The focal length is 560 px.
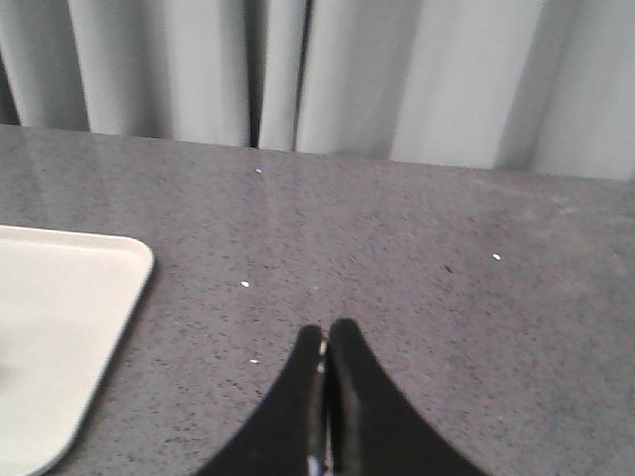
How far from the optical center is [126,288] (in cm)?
45.2

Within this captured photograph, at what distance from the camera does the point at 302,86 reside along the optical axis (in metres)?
0.618

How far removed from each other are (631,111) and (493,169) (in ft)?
0.519

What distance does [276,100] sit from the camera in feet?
2.043

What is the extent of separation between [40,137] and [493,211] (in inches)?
20.14

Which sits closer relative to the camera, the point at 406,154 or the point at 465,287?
the point at 465,287

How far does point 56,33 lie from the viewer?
624 mm

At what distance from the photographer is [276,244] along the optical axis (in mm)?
516

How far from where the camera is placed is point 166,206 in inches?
21.68

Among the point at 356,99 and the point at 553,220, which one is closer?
the point at 553,220

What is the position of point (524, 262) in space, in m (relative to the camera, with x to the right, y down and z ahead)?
(0.192, 0.022, 0.520)

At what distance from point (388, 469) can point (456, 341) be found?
384 mm

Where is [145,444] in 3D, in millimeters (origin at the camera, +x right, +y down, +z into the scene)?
(-104, 125, 349)

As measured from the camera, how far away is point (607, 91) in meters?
0.617

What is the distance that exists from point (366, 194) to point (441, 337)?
20.6cm

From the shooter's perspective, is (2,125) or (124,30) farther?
(2,125)

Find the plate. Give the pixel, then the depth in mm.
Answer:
(44, 350), 398 mm

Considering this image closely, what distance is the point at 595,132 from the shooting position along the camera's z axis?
64.6 cm
